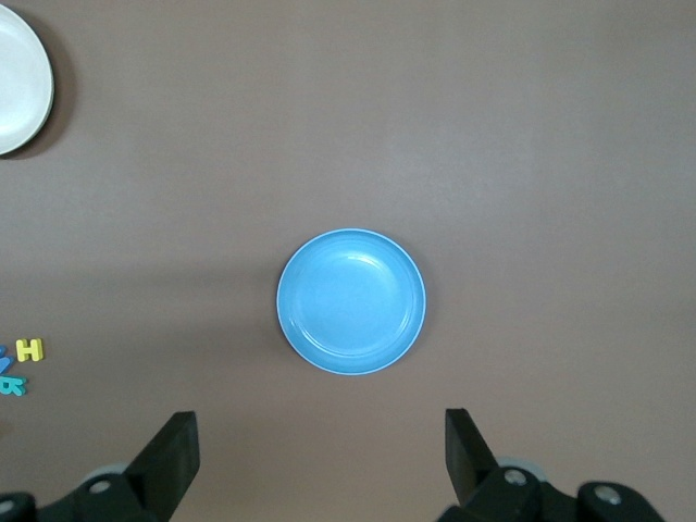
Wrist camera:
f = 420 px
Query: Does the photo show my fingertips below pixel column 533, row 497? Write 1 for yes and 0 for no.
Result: 0
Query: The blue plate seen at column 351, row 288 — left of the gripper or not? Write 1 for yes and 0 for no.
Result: 0
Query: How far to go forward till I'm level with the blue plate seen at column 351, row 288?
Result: approximately 0.411 m
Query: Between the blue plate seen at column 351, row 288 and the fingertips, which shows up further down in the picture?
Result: the fingertips
